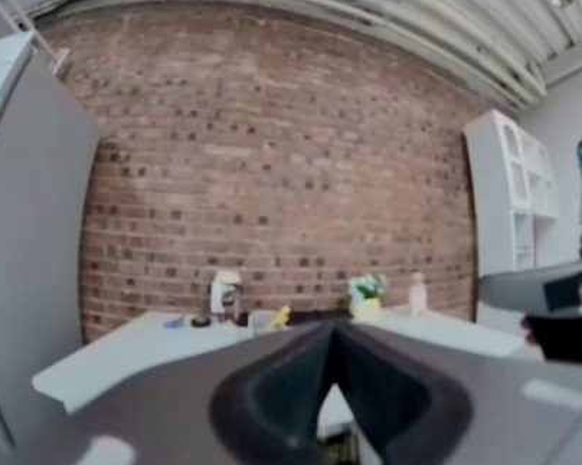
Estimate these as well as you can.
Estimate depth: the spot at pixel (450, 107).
1.168 metres
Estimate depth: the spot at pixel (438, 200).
1.072 metres
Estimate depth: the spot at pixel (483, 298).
0.124 metres
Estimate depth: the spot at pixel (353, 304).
0.821 metres
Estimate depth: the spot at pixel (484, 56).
0.970 metres
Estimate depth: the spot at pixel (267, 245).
0.903 metres
